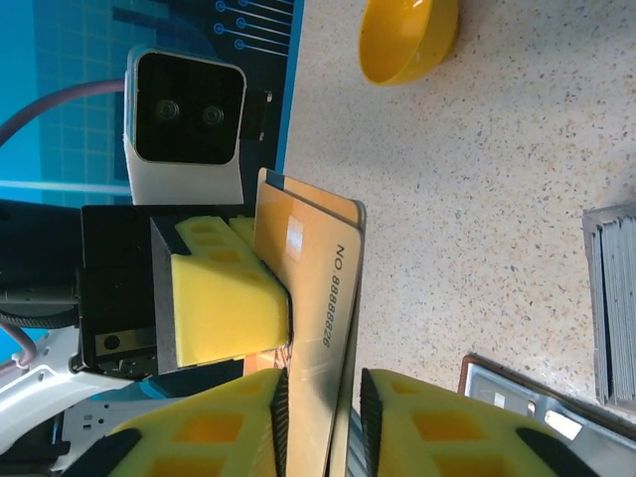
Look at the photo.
> From where the camera sits, is the gold credit card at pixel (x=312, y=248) farther or closer than the yellow bowl at pixel (x=407, y=35)? Format: JSON
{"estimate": "closer"}
> Is the gripper pointing at the gold credit card with an error of more than 2 inches? Format: JSON
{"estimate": false}
> To be placed on the gold credit card, does the yellow bowl at pixel (x=407, y=35) have to go down or up in the frame? Format: JSON
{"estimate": "down"}
